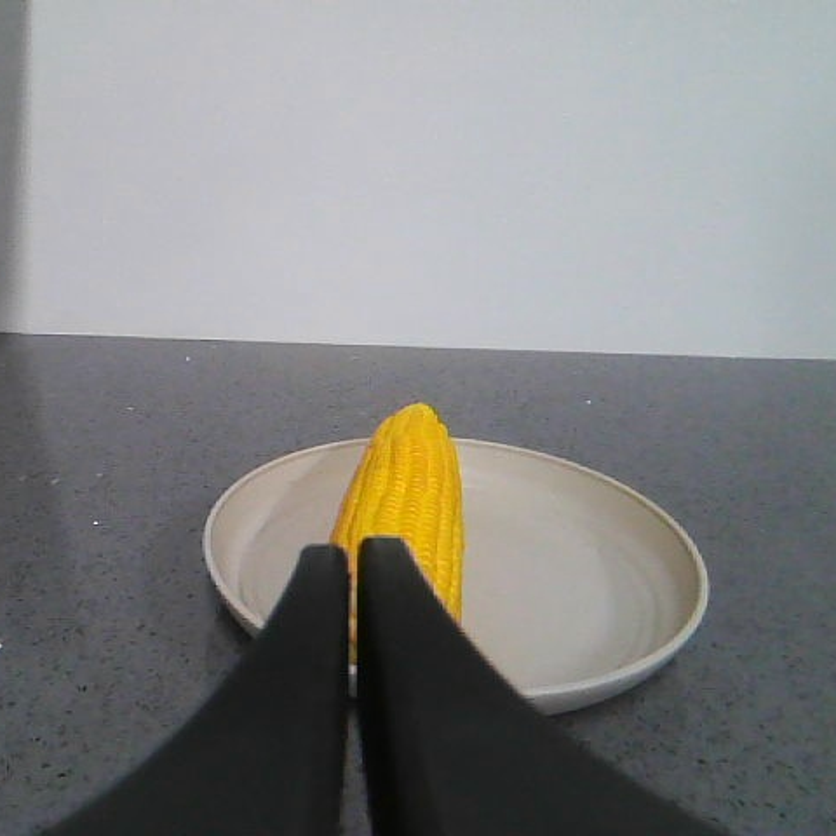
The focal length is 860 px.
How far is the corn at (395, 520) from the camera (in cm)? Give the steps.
Physical size ≈ 5.2 cm
Opposite edges: (336, 524), (463, 517)
Size in pixels = √((463 − 336)² + (524 − 517)²) = 127 px
Distance from the camera = focal length × physical size / size in pixels = 860 × 5.2 / 127 = 35.2 cm
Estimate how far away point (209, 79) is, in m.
0.619
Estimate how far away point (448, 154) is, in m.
0.622
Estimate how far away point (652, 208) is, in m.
0.638
